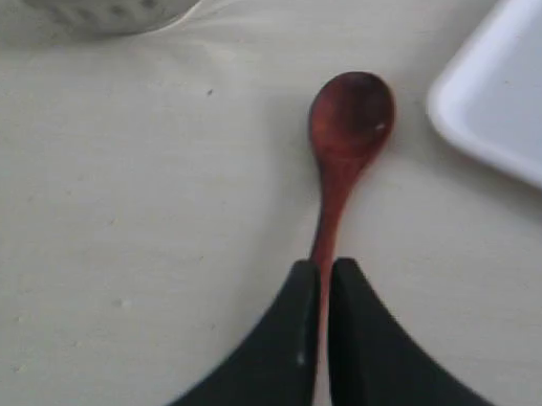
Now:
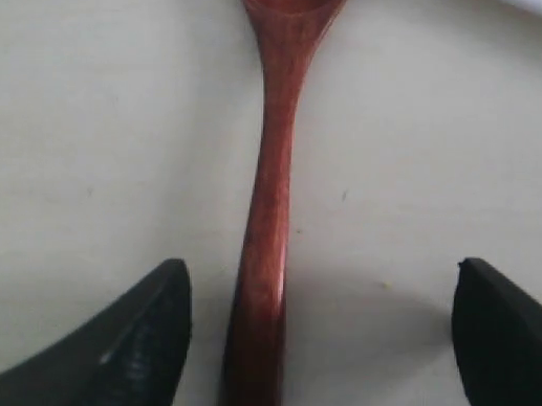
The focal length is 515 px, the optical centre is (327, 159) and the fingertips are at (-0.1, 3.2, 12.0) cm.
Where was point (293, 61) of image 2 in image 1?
[341, 188]
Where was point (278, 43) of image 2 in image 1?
[333, 176]
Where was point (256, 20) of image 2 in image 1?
[320, 161]
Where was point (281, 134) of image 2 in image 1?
[330, 231]
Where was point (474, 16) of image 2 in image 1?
[467, 173]
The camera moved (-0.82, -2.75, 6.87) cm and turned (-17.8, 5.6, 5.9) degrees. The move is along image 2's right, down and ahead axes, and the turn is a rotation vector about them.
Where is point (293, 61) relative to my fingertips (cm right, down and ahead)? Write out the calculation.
Same point in image 1: (341, 188)
Lens distortion: small
Without the rotation = (341, 188) rotated by (17.8, -5.6, -5.9) degrees = (284, 26)
Shift in y = 26 - 61 = -35 px
Pixels from centre = 26 - 159 = -133 px
Depth = (focal length × move down - pixels from centre × move ahead) / shift = (515 × (-2.75) - (-133) × 6.87) / (-35) = (-1416.25 - (-913.71)) / (-35) = -502.54 / (-35) = 14.4 cm
Right of the camera = (x - centre x) × depth / focal length = (293 - 327) × 14.4 / 515 = -1.0 cm
Down from the camera = (y - centre y) × depth / focal length = (61 - 159) × 14.4 / 515 = -2.7 cm
Offset = (right, down, depth) - fingertips = (-1.0, -2.7, 14.4) - (-0.1, 3.2, 12.0) = (-0.9, -5.9, 2.4) cm
Between the fingers? no
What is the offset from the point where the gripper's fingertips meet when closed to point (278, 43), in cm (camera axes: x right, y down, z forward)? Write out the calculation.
Same point in image 1: (333, 176)
Lens distortion: small
Without the rotation = (333, 176) rotated by (17.8, -5.6, -5.9) degrees = (275, 14)
Shift in y = 14 - 43 = -29 px
Pixels from centre = 14 - 159 = -145 px
Depth = (focal length × move down - pixels from centre × move ahead) / shift = (515 × (-2.75) - (-145) × 6.87) / (-29) = (-1416.25 - (-996.15)) / (-29) = -420.1 / (-29) = 14.5 cm
Right of the camera = (x - centre x) × depth / focal length = (278 - 327) × 14.5 / 515 = -1.4 cm
Down from the camera = (y - centre y) × depth / focal length = (43 - 159) × 14.5 / 515 = -3.3 cm
Offset = (right, down, depth) - fingertips = (-1.4, -3.3, 14.5) - (-0.1, 3.2, 12.0) = (-1.3, -6.5, 2.5) cm
Between the fingers? no
